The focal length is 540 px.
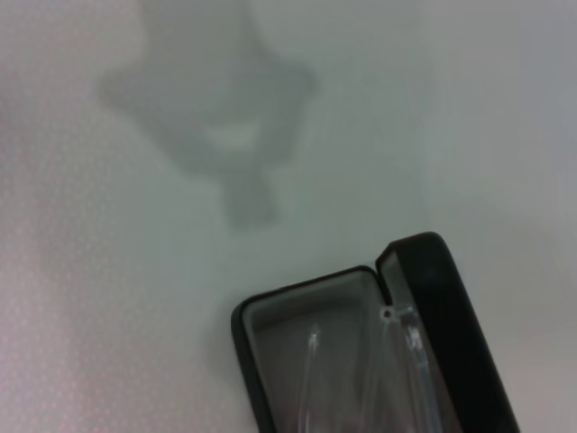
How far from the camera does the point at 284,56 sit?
0.872 ft

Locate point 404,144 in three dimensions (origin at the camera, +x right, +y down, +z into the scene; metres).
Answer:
(0.056, -0.037, 0.280)

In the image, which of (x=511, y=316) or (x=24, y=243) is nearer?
(x=24, y=243)

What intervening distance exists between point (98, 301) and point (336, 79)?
6.14 inches

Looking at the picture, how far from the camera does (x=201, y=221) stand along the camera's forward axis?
22.2 centimetres

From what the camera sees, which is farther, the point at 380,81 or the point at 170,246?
the point at 380,81

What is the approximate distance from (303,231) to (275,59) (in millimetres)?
86

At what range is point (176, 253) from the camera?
0.213 m

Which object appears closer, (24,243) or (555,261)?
(24,243)

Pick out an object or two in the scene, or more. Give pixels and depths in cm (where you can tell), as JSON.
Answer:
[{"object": "clear glasses", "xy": [361, 379]}, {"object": "case", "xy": [248, 328], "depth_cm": 21.6}]

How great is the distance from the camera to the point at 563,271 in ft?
0.981

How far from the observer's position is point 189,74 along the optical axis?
241 millimetres

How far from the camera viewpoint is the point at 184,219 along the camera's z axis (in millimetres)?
219

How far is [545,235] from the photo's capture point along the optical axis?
11.88 inches

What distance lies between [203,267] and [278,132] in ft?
0.243

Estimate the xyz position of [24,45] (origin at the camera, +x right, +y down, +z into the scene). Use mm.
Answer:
(-105, -67, 214)

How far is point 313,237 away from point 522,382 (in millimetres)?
126

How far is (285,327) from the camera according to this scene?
227mm
